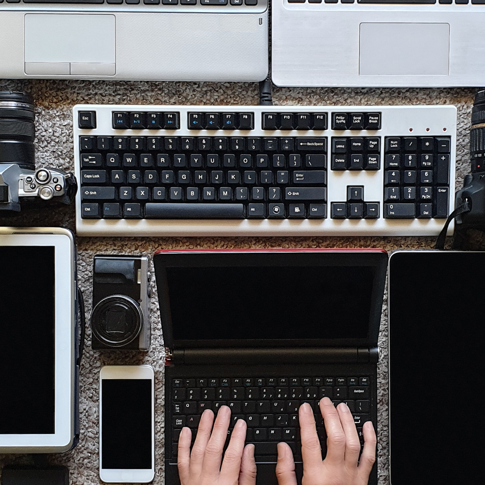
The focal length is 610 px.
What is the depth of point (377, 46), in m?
0.698
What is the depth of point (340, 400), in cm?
70.7
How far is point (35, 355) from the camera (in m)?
0.680
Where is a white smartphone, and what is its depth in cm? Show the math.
Pixel: (127, 424)
Edges: (126, 365), (127, 482)
Apparent span = √((127 − 126)² + (482 − 365)²) = 117 px
True span ≈ 13.7 cm
Distance = focal length × true span / apparent span = 610 × 13.7 / 117 = 71.4 cm
